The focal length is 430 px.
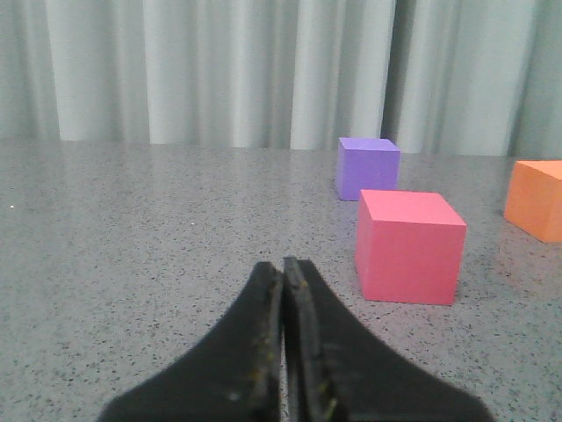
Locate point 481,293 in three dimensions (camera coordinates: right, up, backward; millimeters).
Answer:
(145, -74, -314)

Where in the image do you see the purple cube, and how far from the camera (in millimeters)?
(367, 167), 474 millimeters

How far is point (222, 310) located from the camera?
28.1 centimetres

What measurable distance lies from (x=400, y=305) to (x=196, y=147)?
488mm

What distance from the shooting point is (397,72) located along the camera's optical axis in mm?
696

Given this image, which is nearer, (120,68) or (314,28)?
(314,28)

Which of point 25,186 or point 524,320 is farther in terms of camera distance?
point 25,186

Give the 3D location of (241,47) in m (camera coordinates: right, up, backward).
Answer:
(-0.060, 0.219, -0.655)

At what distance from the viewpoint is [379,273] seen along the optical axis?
0.29 metres

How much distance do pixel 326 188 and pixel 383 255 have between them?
24.1 cm

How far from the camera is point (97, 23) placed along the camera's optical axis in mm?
667

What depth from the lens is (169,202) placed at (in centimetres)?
46.1

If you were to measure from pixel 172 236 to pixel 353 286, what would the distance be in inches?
6.60

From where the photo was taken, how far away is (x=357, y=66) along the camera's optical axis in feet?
2.25

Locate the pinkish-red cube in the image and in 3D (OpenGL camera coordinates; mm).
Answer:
[410, 244], at (85, -35, -284)

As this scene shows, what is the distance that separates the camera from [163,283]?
12.24 inches

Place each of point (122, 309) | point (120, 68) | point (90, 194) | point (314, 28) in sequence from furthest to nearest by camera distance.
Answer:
1. point (120, 68)
2. point (314, 28)
3. point (90, 194)
4. point (122, 309)

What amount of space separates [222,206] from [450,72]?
1.518 ft

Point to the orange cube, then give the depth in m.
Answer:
[537,198], 0.408 m

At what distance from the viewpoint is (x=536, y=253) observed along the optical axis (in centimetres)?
38.0
